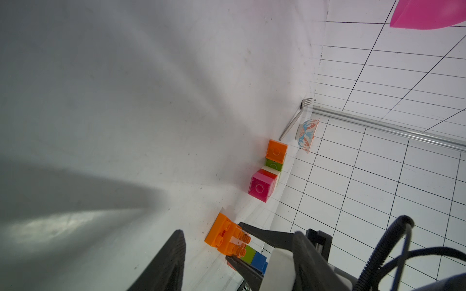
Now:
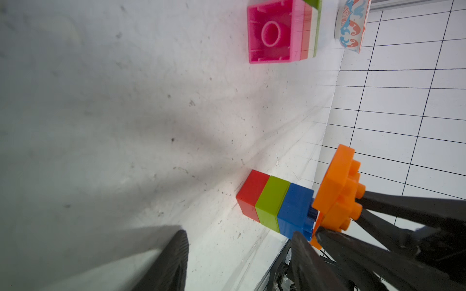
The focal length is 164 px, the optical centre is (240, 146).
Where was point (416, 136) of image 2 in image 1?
[340, 209]
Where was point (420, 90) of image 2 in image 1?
[344, 178]
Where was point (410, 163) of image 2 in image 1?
[335, 228]
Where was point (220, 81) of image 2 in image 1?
[237, 209]
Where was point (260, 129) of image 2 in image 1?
[245, 216]
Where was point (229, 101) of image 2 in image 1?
[238, 213]
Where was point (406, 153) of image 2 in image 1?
[333, 221]
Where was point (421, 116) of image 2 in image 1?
[344, 196]
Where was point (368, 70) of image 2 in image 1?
[316, 154]
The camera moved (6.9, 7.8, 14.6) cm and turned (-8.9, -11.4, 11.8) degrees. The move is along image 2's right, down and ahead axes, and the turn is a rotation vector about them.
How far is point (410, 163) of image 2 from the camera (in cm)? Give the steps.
In image 1: (335, 228)
Lens distortion: small, but non-square pixels can throw off triangulation
Estimated depth ~ 51.9 cm
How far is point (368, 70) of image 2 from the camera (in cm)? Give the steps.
In image 1: (316, 154)
Lens distortion: small, but non-square pixels can throw off triangulation
Estimated depth ~ 58.8 cm
